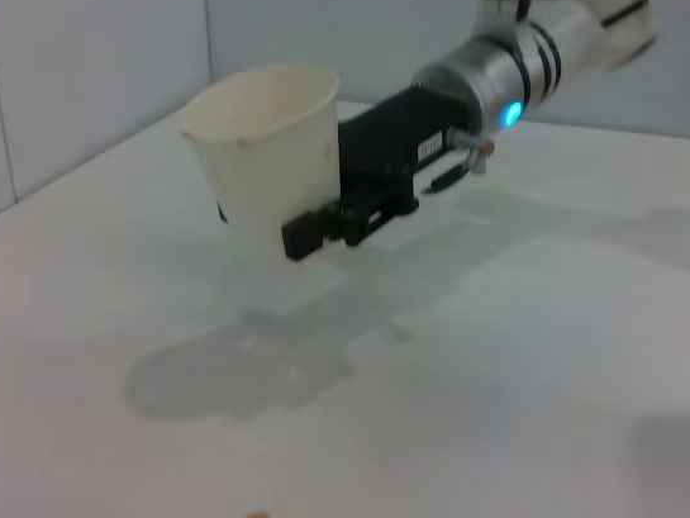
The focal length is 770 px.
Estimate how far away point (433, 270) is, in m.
0.578
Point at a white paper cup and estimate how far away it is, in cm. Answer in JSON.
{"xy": [267, 160], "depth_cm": 34.3}
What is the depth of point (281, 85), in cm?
38.1
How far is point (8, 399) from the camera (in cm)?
43.3
